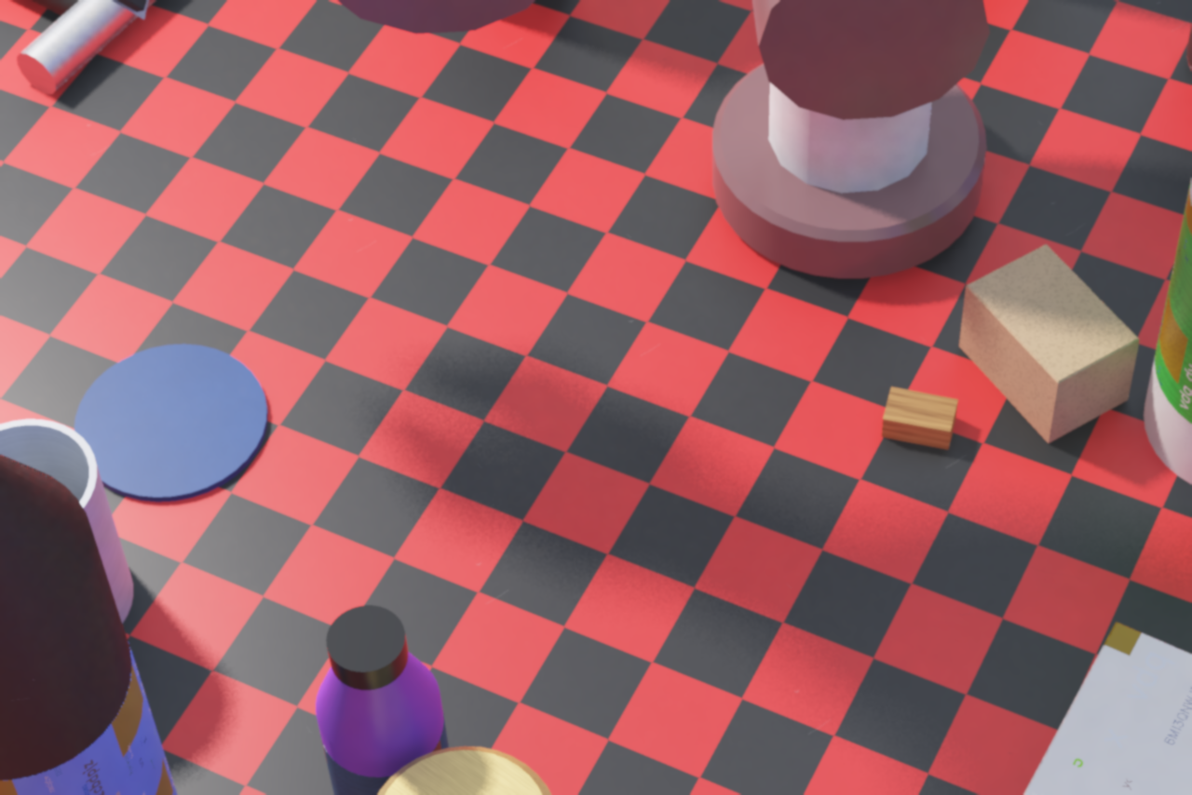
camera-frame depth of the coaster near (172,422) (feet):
4.1
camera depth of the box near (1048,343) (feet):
4.0
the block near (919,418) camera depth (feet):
4.1
